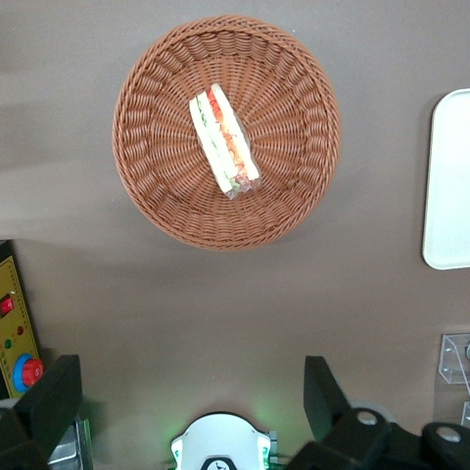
the basket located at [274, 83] separation from fingertips: 17 inches
